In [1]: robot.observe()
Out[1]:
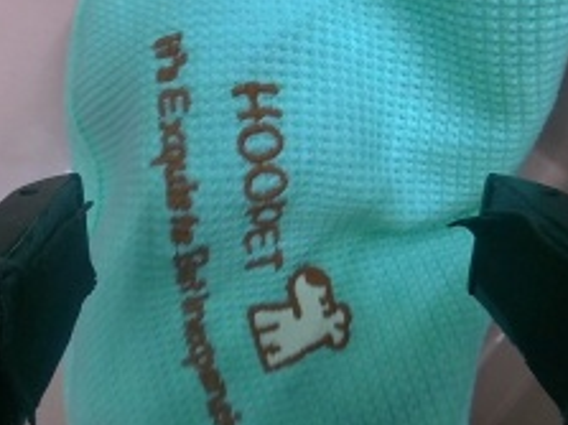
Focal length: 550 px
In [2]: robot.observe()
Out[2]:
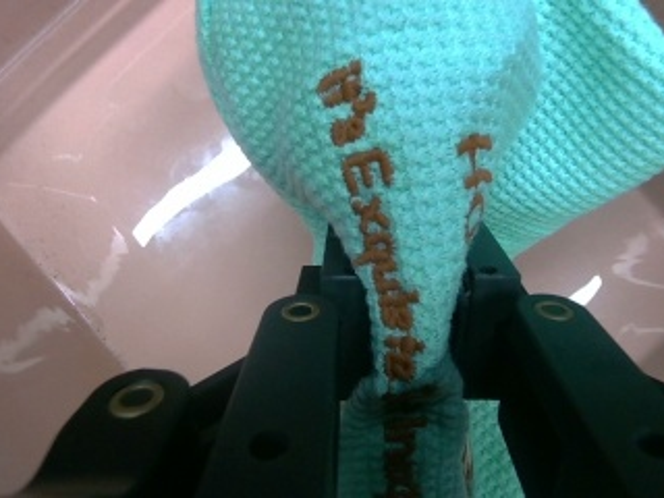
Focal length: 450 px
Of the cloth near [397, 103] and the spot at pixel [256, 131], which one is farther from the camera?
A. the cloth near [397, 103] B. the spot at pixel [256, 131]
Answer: B
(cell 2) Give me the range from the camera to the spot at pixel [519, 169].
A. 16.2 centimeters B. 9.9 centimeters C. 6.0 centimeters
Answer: B
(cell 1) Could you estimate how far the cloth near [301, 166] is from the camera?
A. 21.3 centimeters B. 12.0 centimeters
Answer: B
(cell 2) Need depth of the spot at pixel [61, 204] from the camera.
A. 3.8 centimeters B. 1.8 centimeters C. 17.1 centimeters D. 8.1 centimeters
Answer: C
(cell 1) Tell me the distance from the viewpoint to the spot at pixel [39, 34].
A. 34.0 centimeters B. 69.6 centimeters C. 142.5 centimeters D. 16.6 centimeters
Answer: D
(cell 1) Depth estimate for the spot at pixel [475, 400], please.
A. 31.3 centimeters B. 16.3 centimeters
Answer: B
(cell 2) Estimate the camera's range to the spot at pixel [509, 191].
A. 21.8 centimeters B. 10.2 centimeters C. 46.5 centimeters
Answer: B
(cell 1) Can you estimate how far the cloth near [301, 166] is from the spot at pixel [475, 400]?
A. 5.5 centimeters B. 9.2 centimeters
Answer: B
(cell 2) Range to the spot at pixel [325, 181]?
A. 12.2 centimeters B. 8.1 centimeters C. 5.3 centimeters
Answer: B
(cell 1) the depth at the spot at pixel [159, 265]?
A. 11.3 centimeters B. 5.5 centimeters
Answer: A
